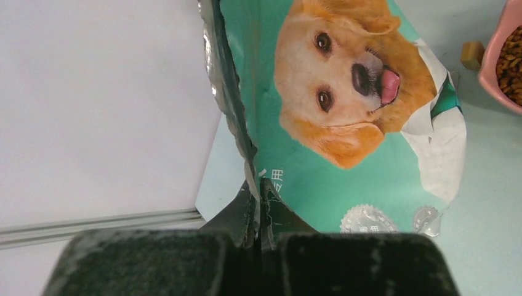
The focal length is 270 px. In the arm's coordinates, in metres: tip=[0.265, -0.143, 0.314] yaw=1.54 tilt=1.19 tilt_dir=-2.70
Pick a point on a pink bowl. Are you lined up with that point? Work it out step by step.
Pink bowl: at (509, 21)
Where the gripper would land if it went straight down: (433, 178)
Offset right in the picture: about 0.092 m
Offset up in the picture: about 0.157 m
Picture right, in the arm's axes = (cos(yaw), sin(yaw)) = (cos(1.54), sin(1.54)) = (0.031, 1.000)
Picture up, in the arm's axes = (-sin(yaw), cos(yaw)) = (-1.000, 0.031)
Move = offset right * picture right + offset up * picture up = 0.092 * (0.031, 1.000) + 0.157 * (-1.000, 0.031) = (-0.154, 0.097) m
New position = tip + move = (0.265, -0.143) + (-0.154, 0.097) = (0.111, -0.046) m
Distance to move = sqrt((-0.154)^2 + 0.097^2) = 0.182 m
Lined up (within 0.02 m)? 0.182 >= 0.02, so no
